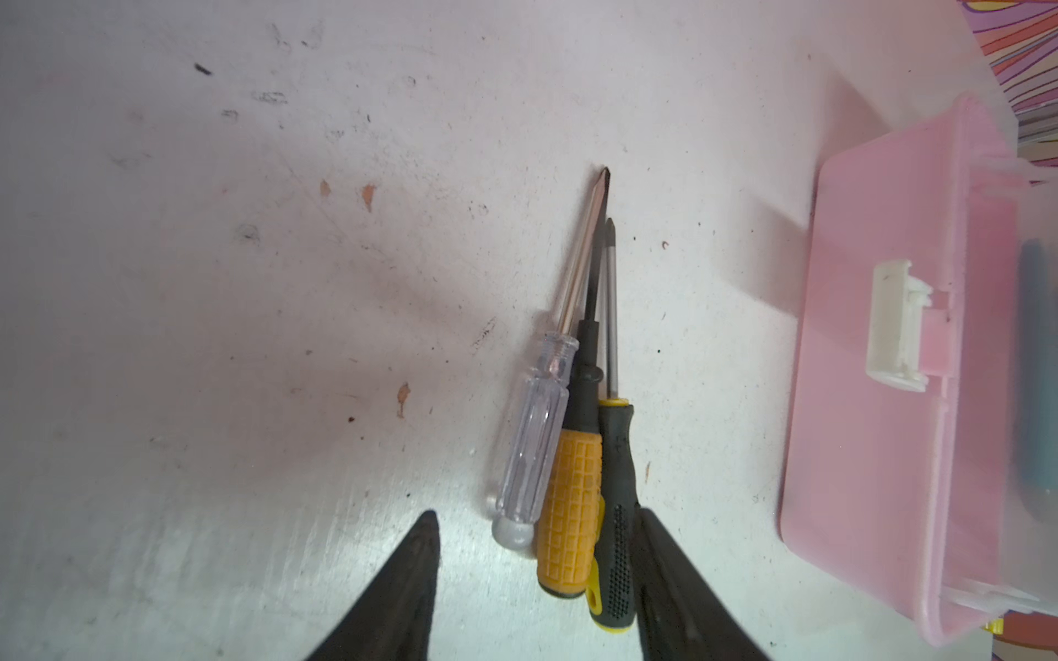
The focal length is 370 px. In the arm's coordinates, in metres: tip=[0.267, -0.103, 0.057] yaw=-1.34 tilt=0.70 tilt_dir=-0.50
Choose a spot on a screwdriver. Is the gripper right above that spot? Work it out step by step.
Screwdriver: at (519, 501)
Going straight down, the gripper lands at: (463, 475)
Error right in the picture ≈ 0.016 m
Error up in the picture ≈ -0.007 m
Picture right, in the arm's axes = (cos(yaw), sin(yaw)) = (cos(-1.34), sin(-1.34)) = (0.229, -0.973)
Picture up, in the arm's axes = (-sin(yaw), cos(yaw)) = (0.973, 0.229)
Move = error right × picture right + error up × picture up = 0.016 × (0.229, -0.973) + (-0.007) × (0.973, 0.229) = (-0.003, -0.017) m
New position = tip + move = (0.267, -0.103) + (-0.003, -0.017) = (0.264, -0.120) m
Length of the move = √((-0.003)² + (-0.017)²) = 0.017 m
Lined up (within 0.02 m)? 0.017 < 0.02, so yes
